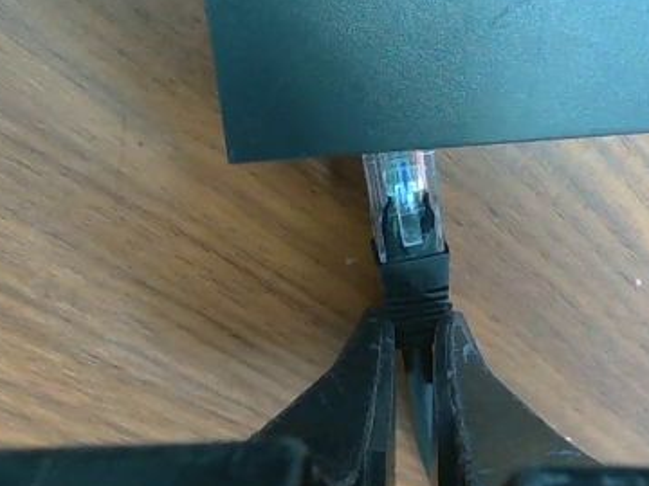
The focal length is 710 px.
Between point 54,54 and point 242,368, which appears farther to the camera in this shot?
point 242,368

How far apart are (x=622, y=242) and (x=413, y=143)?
0.210 feet

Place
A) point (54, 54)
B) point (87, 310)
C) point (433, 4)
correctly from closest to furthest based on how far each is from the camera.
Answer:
point (433, 4)
point (54, 54)
point (87, 310)

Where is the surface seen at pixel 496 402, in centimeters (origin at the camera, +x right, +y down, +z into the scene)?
(2.3, 2.1, 9.3)

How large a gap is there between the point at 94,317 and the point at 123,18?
6.0 centimetres

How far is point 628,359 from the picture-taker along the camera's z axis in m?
0.162

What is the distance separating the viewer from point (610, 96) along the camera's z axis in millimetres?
103

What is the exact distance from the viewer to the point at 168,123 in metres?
0.127

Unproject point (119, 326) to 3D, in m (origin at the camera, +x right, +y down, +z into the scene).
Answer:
(-0.040, 0.017, 0.149)

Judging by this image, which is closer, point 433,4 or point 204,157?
point 433,4

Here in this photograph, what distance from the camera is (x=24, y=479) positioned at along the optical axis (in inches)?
1.41

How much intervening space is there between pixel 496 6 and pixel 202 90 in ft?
0.173

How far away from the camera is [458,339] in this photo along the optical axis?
12.2 cm

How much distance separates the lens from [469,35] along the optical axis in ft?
0.325

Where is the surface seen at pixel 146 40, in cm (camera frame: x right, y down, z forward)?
(-2.9, -3.3, 12.0)

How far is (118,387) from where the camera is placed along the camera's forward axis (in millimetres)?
157

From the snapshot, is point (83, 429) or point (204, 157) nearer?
point (204, 157)

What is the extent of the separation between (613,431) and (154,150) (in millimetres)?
130

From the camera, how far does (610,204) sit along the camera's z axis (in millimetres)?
140

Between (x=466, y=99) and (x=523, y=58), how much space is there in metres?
0.010

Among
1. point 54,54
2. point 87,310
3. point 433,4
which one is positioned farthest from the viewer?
point 87,310

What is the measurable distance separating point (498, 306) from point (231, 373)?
0.195 feet

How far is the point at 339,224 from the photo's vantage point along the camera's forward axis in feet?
0.456
